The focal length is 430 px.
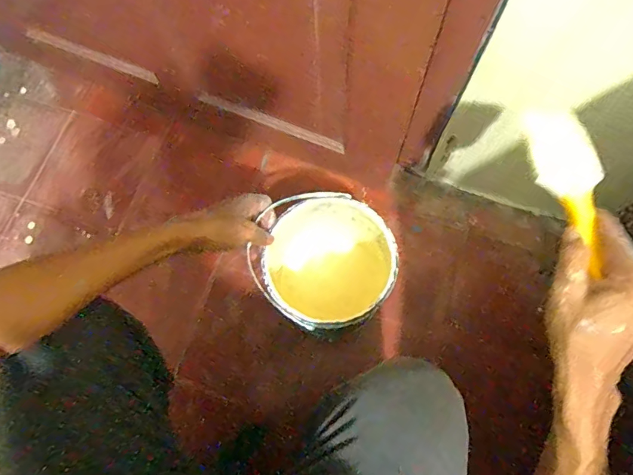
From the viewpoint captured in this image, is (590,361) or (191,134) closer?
(590,361)

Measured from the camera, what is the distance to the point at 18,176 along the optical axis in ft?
2.65

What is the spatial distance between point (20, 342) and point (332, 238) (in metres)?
0.46

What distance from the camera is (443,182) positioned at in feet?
2.54

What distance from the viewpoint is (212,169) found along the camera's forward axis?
31.41 inches

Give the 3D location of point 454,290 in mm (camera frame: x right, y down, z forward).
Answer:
(244, 93, 749)

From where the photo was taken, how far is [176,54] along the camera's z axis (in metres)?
0.70

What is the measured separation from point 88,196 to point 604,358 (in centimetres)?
82.5

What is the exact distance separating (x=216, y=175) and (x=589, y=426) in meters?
0.67

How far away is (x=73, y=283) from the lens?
1.373ft

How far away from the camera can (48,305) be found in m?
0.40

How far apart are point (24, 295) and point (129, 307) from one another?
0.10 metres

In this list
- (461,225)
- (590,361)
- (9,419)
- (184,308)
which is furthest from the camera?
(461,225)

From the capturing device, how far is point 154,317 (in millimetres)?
487

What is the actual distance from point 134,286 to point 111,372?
0.09m

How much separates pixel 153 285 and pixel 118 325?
0.177ft

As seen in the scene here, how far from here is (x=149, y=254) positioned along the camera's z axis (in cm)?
46.3

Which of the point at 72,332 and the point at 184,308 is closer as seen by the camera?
the point at 72,332

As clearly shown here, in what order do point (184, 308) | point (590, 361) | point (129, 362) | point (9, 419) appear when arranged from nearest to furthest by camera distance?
point (590, 361) < point (9, 419) < point (129, 362) < point (184, 308)

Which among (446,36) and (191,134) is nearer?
(446,36)

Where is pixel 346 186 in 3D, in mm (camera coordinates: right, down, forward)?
(55, -93, 790)

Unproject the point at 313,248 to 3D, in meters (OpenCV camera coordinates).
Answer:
(-0.004, 0.019, 0.721)

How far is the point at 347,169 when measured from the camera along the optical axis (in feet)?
2.58
